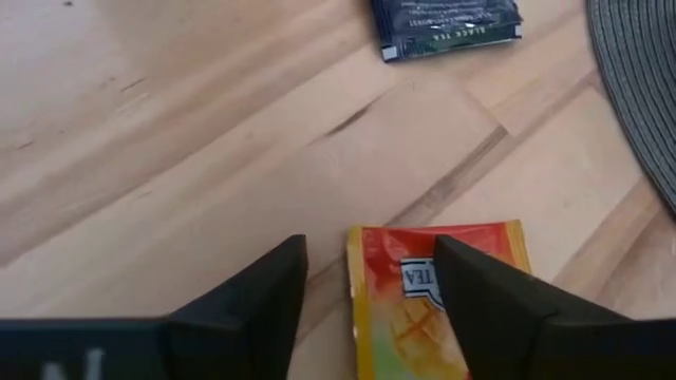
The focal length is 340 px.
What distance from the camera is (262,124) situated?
111mm

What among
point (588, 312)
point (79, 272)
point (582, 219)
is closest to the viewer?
point (588, 312)

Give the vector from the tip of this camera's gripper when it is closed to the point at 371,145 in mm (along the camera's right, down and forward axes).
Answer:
(0, -35, 6)

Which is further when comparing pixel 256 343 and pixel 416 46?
pixel 416 46

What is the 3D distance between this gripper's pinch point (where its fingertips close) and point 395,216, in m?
0.014

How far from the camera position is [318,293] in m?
0.101

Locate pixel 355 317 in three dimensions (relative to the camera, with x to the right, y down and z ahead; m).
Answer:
(0.004, 0.036, 0.099)

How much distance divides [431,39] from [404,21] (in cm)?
1.2

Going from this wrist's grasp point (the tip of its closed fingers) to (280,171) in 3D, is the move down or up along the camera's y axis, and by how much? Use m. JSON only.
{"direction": "up", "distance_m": 0.026}

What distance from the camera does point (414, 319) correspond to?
10.1 cm

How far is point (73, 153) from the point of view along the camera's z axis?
0.099 m

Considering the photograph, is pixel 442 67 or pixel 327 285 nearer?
pixel 327 285

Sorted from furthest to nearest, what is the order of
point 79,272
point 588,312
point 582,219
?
point 582,219, point 79,272, point 588,312

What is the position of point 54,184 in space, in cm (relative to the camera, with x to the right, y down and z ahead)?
(-8.2, -0.3, 9.6)

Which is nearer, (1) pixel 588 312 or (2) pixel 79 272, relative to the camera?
(1) pixel 588 312

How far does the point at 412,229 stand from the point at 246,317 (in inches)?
2.52

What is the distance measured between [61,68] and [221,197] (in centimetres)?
6.4

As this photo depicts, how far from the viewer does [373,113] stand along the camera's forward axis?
119 millimetres

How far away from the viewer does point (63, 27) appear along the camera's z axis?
0.108m

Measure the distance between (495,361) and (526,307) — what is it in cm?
1.8

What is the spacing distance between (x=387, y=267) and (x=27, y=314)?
97 mm

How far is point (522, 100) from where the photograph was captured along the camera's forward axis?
13.0 cm

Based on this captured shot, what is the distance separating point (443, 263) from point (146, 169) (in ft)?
0.302

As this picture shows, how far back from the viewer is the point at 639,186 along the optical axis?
0.425ft

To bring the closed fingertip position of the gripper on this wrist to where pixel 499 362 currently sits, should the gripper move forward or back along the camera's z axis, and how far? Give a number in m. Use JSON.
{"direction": "back", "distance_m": 0.038}

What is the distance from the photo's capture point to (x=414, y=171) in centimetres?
11.6

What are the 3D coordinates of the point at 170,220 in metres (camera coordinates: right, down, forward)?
(-0.050, 0.008, 0.099)
